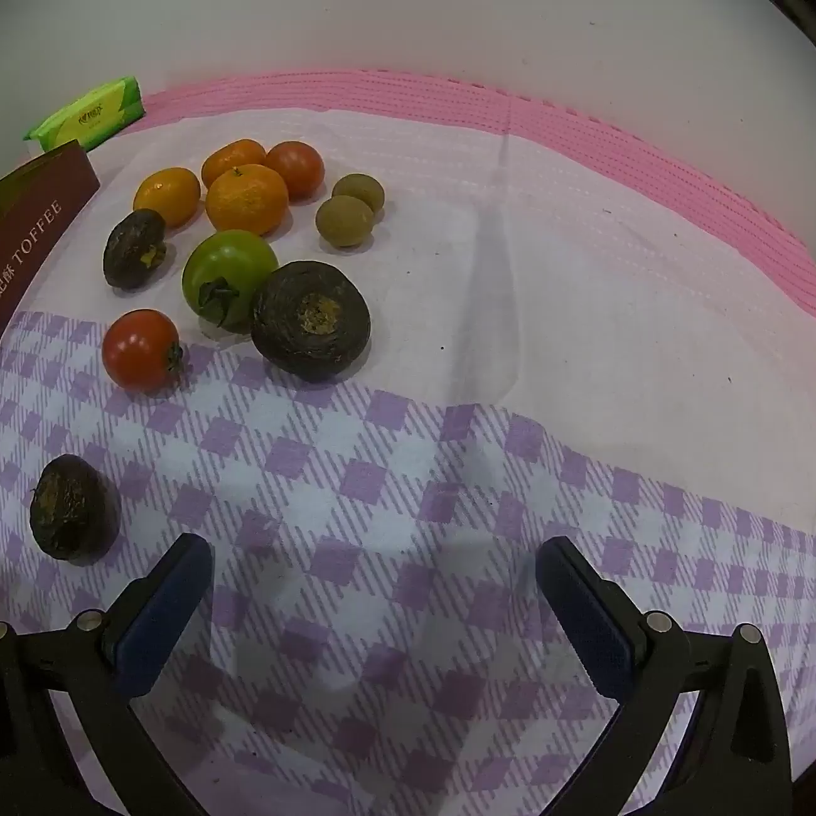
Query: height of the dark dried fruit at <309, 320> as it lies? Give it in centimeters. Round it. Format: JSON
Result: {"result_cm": 3}
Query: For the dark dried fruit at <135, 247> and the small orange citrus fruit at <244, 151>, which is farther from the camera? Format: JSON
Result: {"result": "small orange citrus fruit"}
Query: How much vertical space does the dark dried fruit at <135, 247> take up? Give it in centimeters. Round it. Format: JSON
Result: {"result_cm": 3}
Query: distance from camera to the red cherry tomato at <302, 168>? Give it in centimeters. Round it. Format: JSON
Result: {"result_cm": 16}
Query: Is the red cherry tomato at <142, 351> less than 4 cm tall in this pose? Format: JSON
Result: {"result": true}
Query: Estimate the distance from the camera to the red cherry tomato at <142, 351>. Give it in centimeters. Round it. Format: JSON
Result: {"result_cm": 12}
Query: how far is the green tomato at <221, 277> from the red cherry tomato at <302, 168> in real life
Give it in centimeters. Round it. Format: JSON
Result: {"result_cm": 9}
